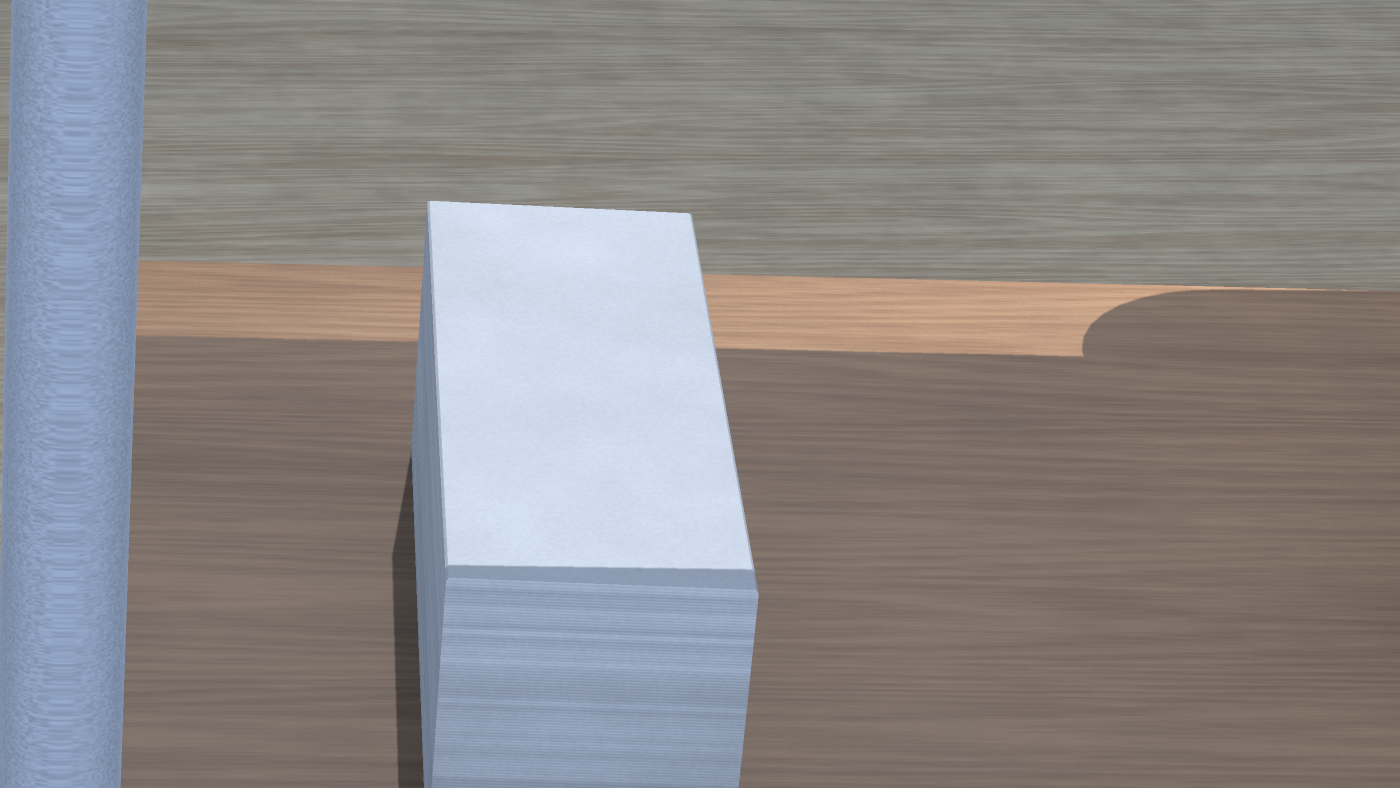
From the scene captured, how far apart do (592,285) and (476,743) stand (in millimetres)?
110

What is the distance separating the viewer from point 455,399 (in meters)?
0.713

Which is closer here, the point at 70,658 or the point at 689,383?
the point at 70,658

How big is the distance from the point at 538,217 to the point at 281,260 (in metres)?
3.024

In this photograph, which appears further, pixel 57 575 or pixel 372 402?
pixel 372 402

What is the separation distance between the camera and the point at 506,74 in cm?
419.6

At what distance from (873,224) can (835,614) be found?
320.3cm

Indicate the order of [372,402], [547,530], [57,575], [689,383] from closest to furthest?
[57,575] → [547,530] → [689,383] → [372,402]

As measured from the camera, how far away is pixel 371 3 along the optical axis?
14.198 feet

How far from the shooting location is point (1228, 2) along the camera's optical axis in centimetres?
453.0

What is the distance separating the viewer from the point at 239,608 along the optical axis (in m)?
0.746

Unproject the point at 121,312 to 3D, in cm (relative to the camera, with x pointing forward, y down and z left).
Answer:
(52.2, -0.9, 6.7)

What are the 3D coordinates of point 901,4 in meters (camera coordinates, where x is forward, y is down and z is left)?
(4.447, -0.383, -0.198)

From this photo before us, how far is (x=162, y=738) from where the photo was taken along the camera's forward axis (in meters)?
0.707

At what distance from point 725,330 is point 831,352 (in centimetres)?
2.1

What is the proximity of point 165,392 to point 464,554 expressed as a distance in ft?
0.533

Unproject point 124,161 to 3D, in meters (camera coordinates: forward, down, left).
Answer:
(0.514, -0.026, 0.065)

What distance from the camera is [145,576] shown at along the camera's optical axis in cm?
75.3

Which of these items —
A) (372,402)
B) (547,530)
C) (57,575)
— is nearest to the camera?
(57,575)

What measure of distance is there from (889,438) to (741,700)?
0.158m

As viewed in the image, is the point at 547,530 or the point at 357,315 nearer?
the point at 547,530

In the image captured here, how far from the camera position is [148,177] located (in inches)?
154.11

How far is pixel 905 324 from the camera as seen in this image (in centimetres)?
86.8
